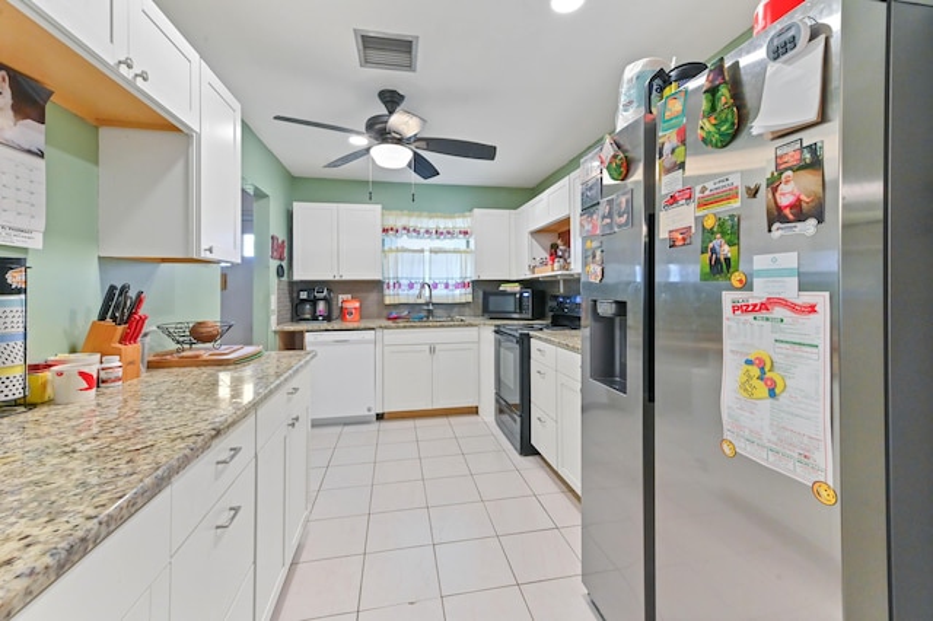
Comparing pixel (66, 280) and the photo magnet on fridge at (795, 190), the more distant object is pixel (66, 280).
For the ice and water dispenser versus pixel (850, 357), closer to the camera is pixel (850, 357).
The knife block appears at a camera distance of 1.52 m.
In the real scene, the ice and water dispenser at (608, 344) and the photo magnet on fridge at (795, 190) are separated by 0.83 m, point to point.
Seen from the camera, pixel (745, 207) lies at a depth of 1.06 m.
